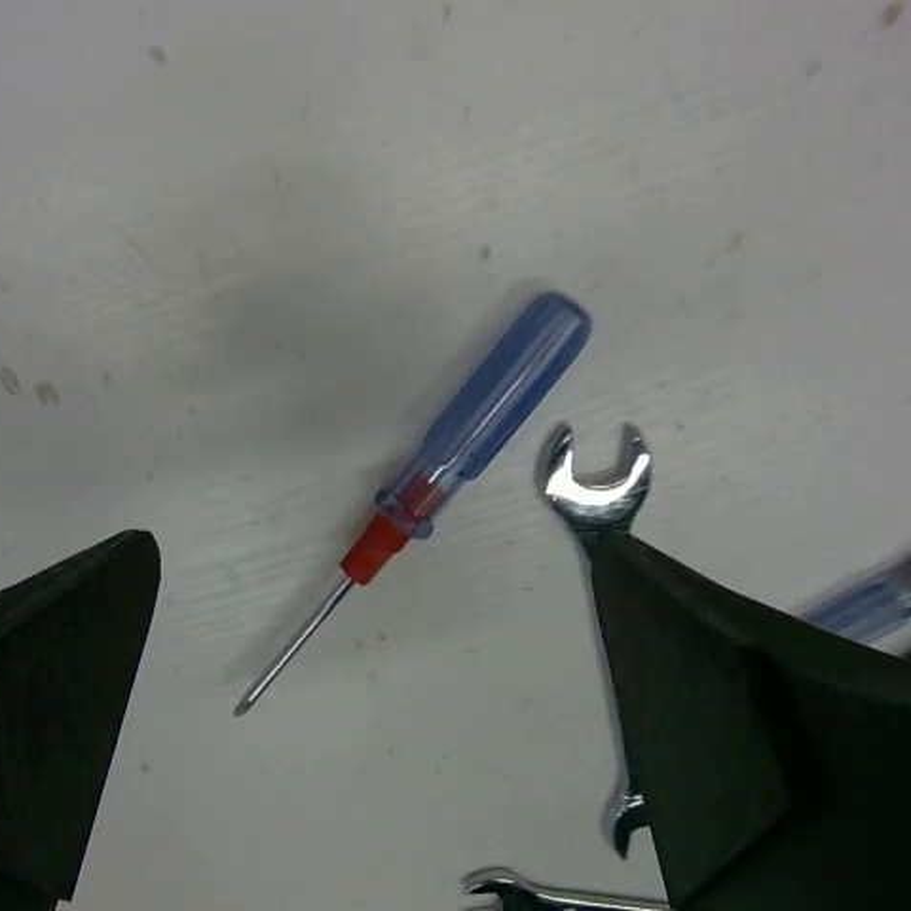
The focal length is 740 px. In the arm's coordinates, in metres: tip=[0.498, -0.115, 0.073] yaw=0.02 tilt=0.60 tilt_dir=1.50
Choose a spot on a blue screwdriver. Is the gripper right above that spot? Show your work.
Blue screwdriver: pixel (545, 336)
Going straight down, the gripper lands at: (368, 458)
Gap right in the image ≈ 0.047 m
Gap up in the image ≈ 0.035 m
Image right, in the arm's axes = (cos(yaw), sin(yaw)) = (cos(0.02), sin(0.02)) = (1.000, 0.020)
Image up, in the arm's axes = (-sin(yaw), cos(yaw)) = (-0.020, 1.000)
Move = gap right × image right + gap up × image up = 0.047 × (1.000, 0.020) + 0.035 × (-0.020, 1.000) = (0.046, 0.036) m
New position = tip + move = (0.498, -0.115) + (0.046, 0.036) = (0.544, -0.079) m
Distance to move = √(0.046² + 0.036²) = 0.058 m
Lined up (within 0.02 m)? 0.058 ≥ 0.02, so no
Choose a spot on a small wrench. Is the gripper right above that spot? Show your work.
Small wrench: pixel (596, 503)
Going straight down, the gripper lands at: (368, 458)
Gap right in the image ≈ 0.068 m
Gap up in the image ≈ -0.015 m
Image right, in the arm's axes = (cos(yaw), sin(yaw)) = (cos(0.02), sin(0.02)) = (1.000, 0.020)
Image up, in the arm's axes = (-sin(yaw), cos(yaw)) = (-0.020, 1.000)
Move = gap right × image right + gap up × image up = 0.068 × (1.000, 0.020) + (-0.015) × (-0.020, 1.000) = (0.068, -0.014) m
New position = tip + move = (0.498, -0.115) + (0.068, -0.014) = (0.566, -0.129) m
Distance to move = √(0.068² + (-0.014)²) = 0.069 m
Lined up (within 0.02 m)? 0.069 ≥ 0.02, so no
